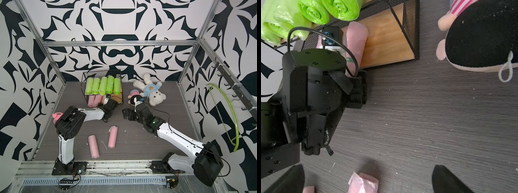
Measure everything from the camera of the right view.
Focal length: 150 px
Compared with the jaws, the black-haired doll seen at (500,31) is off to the right.
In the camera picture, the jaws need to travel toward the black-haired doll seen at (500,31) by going up.
